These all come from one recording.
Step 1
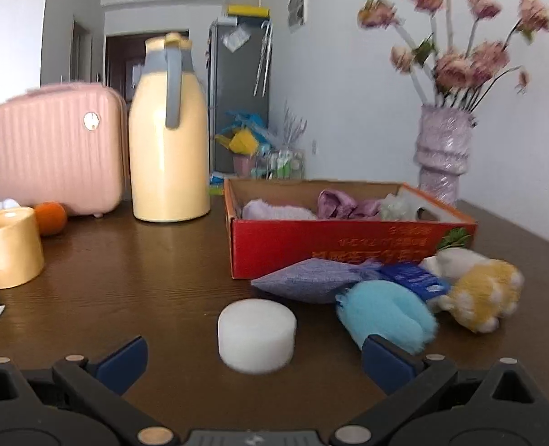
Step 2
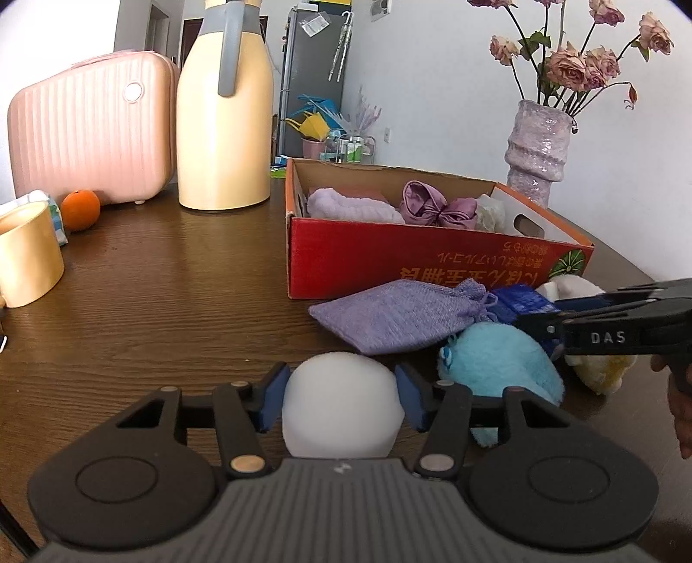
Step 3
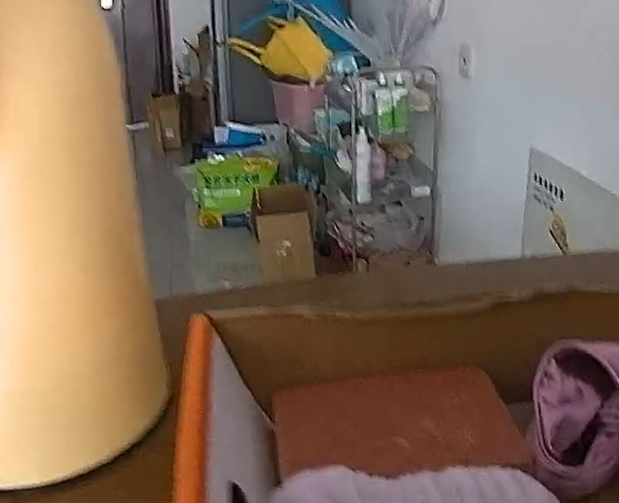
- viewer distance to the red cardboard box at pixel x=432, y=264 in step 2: 10 in
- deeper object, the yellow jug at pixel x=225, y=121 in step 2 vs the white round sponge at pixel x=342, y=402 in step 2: the yellow jug
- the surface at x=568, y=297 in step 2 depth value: 10 in
